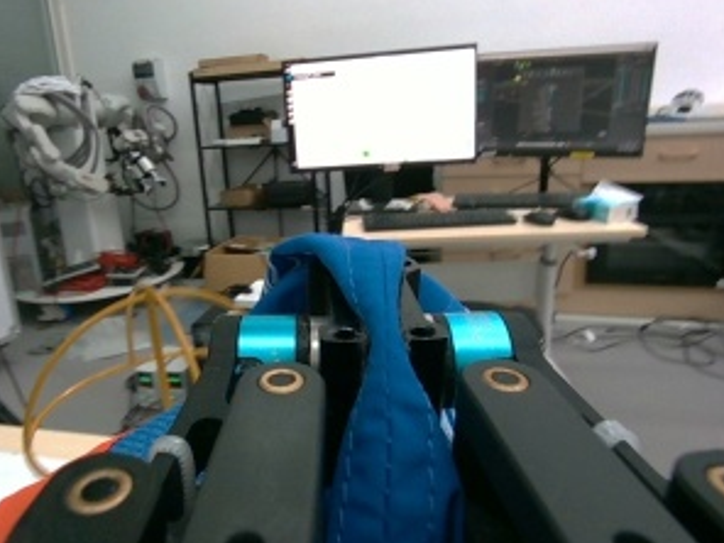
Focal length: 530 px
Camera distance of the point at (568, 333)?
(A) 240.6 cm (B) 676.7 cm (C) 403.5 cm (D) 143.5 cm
A
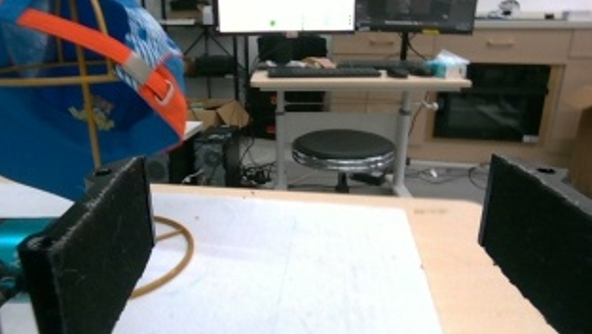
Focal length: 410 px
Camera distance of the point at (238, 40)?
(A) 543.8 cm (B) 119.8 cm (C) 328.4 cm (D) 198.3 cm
C
